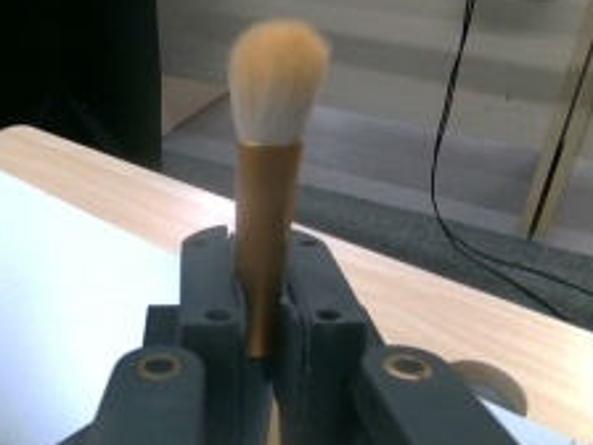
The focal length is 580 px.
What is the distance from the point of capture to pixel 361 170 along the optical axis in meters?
1.753

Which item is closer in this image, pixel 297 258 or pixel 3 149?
pixel 297 258

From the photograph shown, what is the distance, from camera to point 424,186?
1682 millimetres

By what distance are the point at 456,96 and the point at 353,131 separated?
1.810 ft

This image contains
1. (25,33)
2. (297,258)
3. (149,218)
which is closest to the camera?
(297,258)

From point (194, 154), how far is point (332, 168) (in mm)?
442

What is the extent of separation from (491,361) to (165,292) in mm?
203

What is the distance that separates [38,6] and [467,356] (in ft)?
3.946

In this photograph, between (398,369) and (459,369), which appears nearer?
(398,369)

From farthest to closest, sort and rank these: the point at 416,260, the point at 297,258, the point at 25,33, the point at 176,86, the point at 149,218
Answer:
the point at 176,86 > the point at 416,260 > the point at 25,33 > the point at 149,218 > the point at 297,258

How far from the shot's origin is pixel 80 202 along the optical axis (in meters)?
0.492

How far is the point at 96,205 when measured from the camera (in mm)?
487

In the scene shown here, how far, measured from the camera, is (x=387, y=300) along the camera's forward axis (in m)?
0.401

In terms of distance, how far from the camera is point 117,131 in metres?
1.415

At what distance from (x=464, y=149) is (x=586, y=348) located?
122.7 centimetres

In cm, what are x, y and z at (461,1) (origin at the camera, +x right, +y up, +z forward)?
(33.1, 45.4, 126.8)

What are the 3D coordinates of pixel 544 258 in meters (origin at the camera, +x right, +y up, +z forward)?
(0.576, -0.087, 1.480)

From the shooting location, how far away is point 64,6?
1.213m

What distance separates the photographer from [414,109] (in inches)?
56.94

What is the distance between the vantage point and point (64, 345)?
0.328m

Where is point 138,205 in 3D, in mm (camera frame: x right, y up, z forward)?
(-137, 15, 487)

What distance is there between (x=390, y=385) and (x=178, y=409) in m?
0.025

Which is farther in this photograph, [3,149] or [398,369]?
[3,149]
